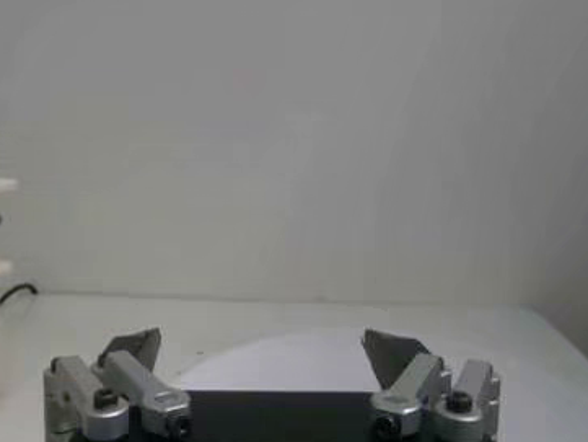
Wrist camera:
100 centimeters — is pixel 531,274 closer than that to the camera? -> Yes.
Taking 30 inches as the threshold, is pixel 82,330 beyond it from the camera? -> No.
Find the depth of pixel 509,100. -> 61 centimeters.
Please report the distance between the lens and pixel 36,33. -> 62 centimeters.
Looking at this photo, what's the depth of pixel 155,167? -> 65 centimeters.
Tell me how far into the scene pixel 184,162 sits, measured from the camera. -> 65 centimeters.
